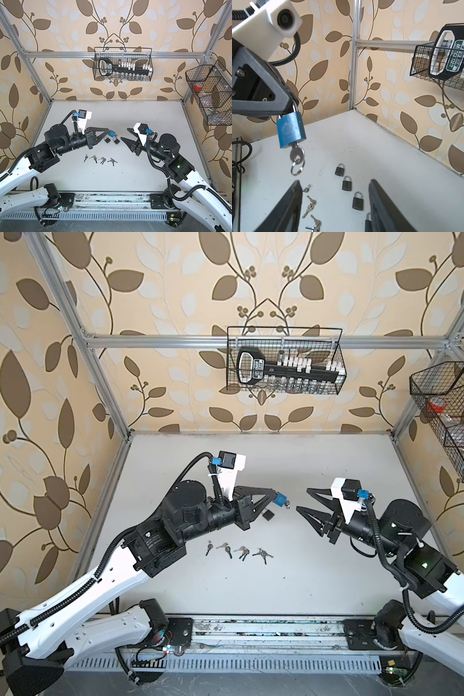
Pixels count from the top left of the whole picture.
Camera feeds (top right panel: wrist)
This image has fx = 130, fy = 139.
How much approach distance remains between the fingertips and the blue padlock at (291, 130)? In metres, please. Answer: Around 0.033 metres to go.
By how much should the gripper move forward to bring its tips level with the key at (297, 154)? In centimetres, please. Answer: I'd say 2.2 centimetres.
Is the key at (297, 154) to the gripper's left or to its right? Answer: Should be left.
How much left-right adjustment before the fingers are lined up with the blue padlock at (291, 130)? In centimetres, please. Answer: 3.7 centimetres left, more or less.
